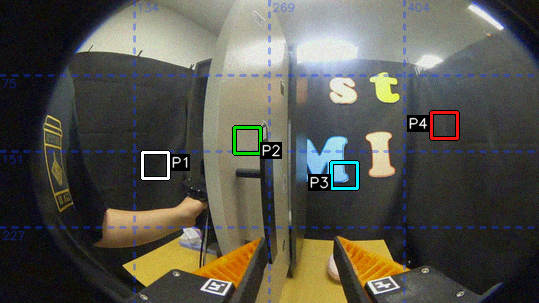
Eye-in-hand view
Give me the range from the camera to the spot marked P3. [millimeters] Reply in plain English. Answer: 907mm from the camera.
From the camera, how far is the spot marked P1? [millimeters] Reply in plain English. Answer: Roughly 787mm from the viewpoint.
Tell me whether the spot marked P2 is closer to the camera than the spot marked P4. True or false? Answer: True.
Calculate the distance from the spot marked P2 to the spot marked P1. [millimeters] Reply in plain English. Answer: My estimate is 843mm.
